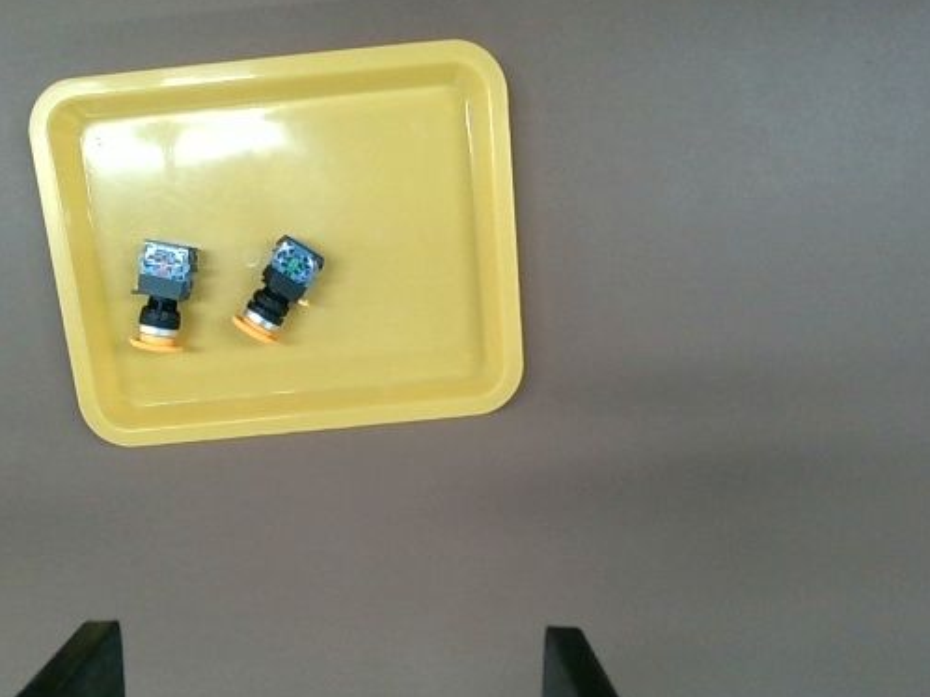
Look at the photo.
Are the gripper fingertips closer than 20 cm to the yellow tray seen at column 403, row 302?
No.
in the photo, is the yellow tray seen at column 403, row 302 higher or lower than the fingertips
Higher.
